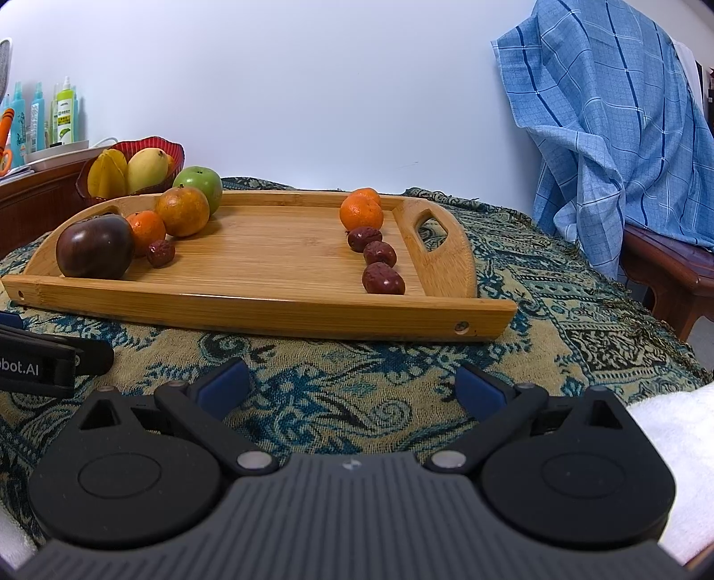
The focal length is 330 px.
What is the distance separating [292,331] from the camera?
176mm

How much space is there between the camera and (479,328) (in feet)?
0.57

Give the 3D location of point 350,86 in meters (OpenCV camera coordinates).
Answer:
(-0.007, -0.421, 0.618)

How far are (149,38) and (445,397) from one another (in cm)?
95.2

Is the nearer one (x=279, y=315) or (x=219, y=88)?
(x=279, y=315)

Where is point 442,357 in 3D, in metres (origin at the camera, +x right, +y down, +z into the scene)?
(0.048, 0.039, 0.174)

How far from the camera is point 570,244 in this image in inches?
16.37

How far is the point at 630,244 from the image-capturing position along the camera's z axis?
17.56 inches

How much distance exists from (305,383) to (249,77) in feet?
2.32

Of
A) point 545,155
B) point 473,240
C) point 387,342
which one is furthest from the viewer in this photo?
point 545,155

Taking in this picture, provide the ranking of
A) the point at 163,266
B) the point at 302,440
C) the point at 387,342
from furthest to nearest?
1. the point at 163,266
2. the point at 387,342
3. the point at 302,440

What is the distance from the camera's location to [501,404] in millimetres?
86

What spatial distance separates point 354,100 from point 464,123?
0.804ft

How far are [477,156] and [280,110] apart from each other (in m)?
0.45

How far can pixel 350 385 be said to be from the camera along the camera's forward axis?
154mm

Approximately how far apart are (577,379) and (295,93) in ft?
2.33

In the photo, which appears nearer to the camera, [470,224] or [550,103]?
[470,224]

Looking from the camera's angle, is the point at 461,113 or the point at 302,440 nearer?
the point at 302,440

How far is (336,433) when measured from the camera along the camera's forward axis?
0.428ft

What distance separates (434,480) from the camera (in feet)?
0.17

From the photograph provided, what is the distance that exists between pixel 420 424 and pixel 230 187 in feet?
1.80

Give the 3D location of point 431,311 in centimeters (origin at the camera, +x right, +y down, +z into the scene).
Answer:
(4.0, 1.4, 16.8)

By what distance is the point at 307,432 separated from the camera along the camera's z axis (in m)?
0.13
